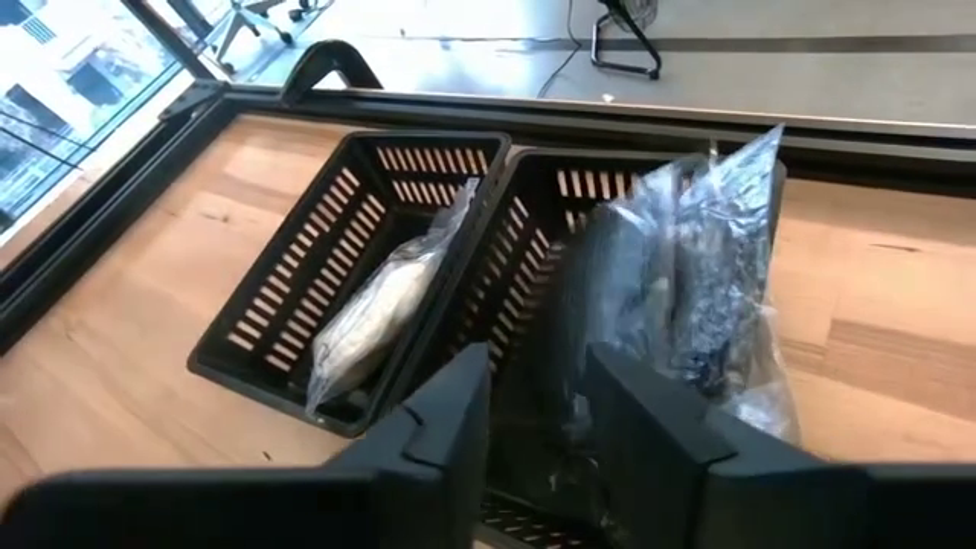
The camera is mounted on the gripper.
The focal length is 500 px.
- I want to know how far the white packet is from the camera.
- 20.1 cm
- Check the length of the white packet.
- 9.5 cm
